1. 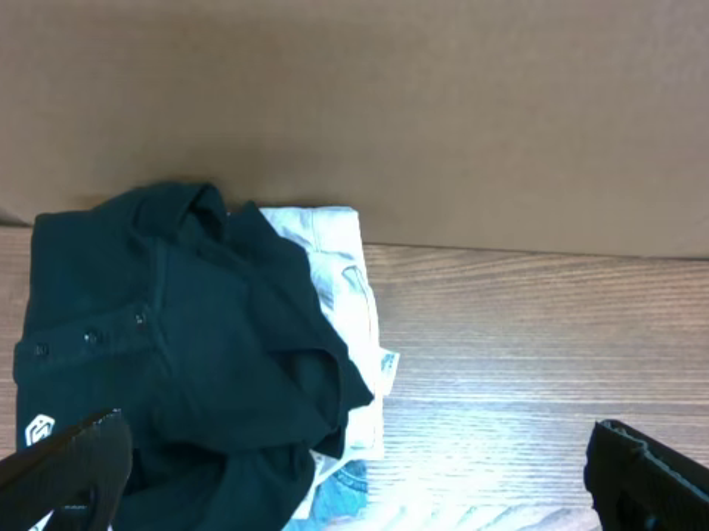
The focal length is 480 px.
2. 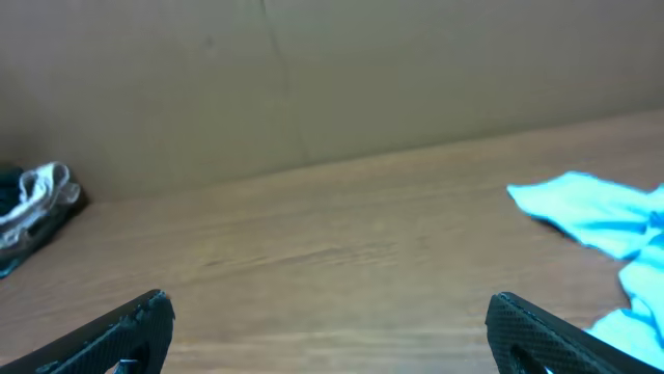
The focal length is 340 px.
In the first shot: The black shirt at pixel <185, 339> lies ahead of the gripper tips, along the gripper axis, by 7 in.
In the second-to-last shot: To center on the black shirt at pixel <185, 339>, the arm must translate left.
